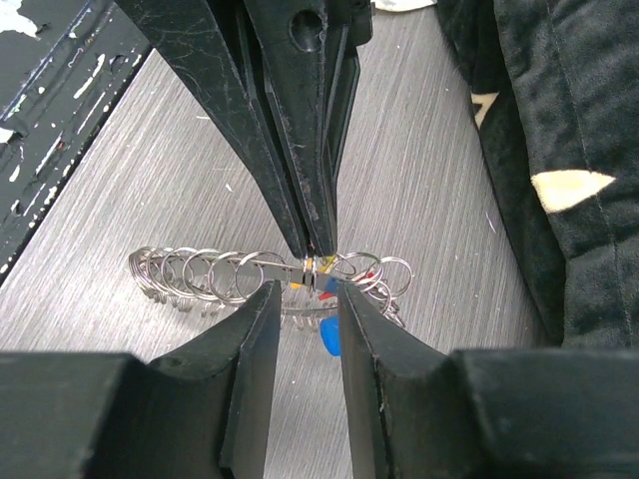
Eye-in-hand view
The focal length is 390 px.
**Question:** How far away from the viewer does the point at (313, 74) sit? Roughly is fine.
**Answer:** 10 centimetres

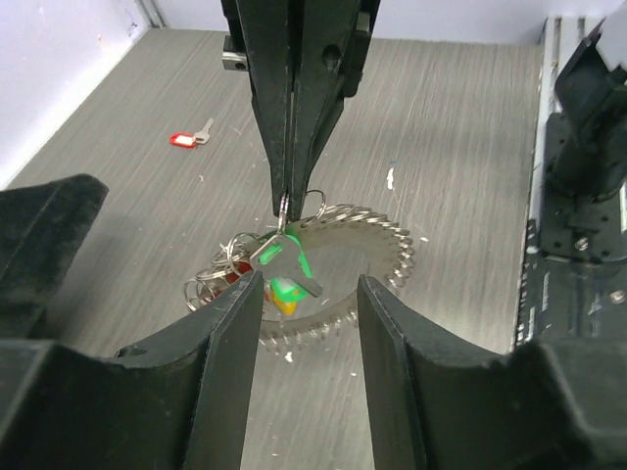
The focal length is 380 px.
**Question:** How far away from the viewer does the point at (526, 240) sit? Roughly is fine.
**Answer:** 39 centimetres

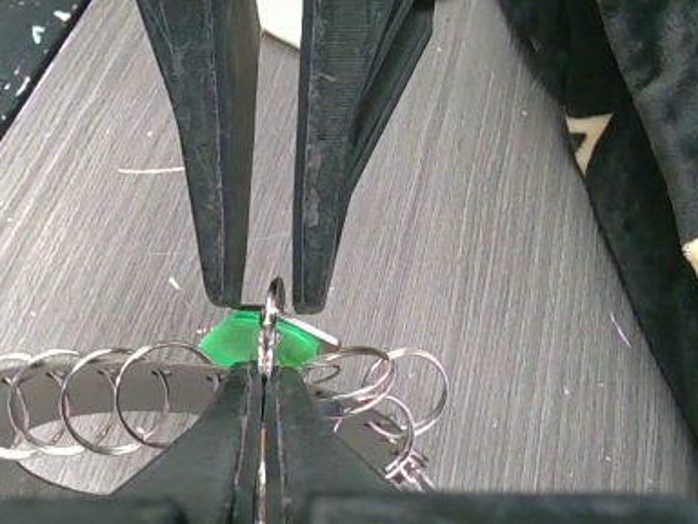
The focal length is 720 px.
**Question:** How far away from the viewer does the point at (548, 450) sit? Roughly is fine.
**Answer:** 40 centimetres

